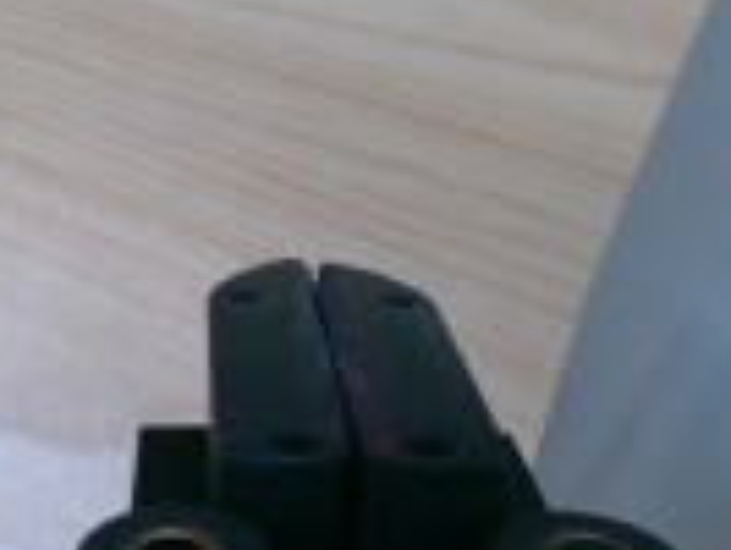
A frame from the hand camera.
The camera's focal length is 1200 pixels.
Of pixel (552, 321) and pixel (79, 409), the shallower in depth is pixel (79, 409).
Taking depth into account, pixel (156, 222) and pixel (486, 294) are 4.7 centimetres apart.
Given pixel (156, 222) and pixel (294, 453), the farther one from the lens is pixel (156, 222).
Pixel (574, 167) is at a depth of 18.7 centimetres.
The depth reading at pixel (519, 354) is 16.1 centimetres.
